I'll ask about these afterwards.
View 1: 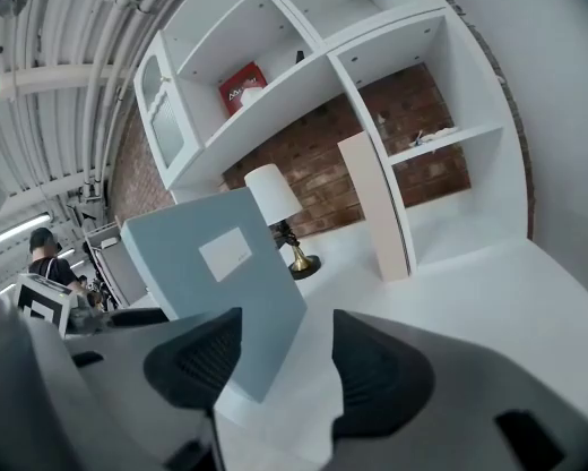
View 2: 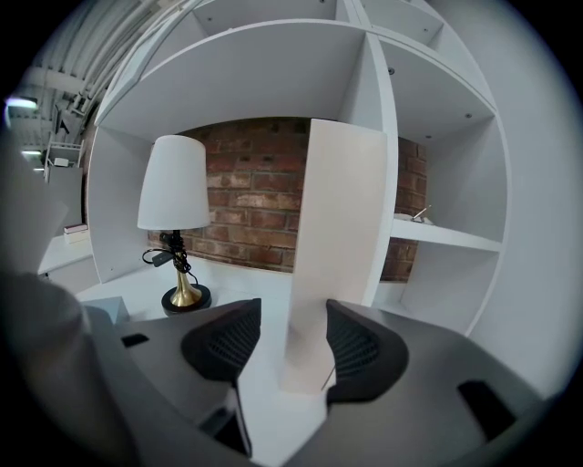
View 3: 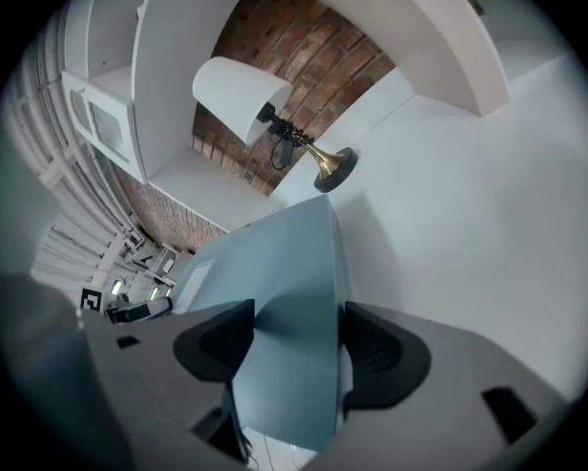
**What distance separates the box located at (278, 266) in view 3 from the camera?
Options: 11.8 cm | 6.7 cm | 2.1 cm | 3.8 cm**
11.8 cm

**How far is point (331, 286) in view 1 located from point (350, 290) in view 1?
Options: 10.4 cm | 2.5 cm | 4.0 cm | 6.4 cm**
6.4 cm

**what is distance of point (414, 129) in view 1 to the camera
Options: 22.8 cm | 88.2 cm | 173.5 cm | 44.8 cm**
44.8 cm

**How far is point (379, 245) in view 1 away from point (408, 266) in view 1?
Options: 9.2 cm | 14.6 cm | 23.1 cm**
9.2 cm

